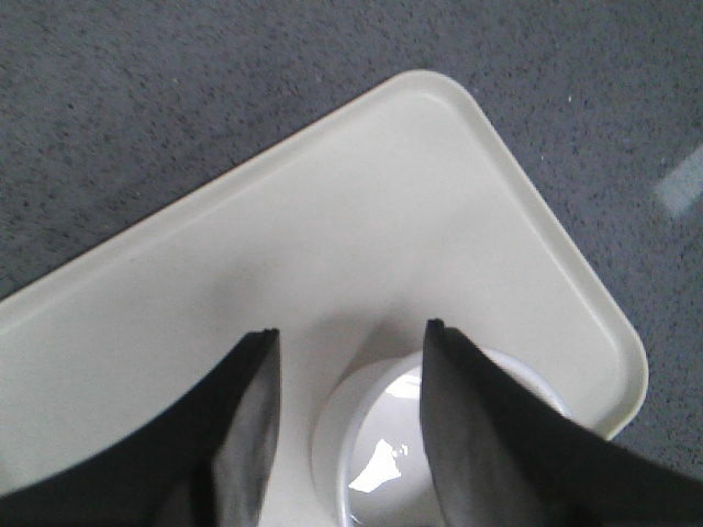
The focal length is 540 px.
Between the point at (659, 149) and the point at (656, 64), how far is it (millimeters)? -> 61 millimeters
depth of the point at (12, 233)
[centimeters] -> 25 centimeters
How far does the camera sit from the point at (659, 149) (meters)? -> 0.35 meters
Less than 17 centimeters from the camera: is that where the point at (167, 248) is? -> Nope
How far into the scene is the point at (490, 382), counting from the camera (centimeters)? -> 9 centimeters
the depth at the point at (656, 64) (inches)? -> 14 inches
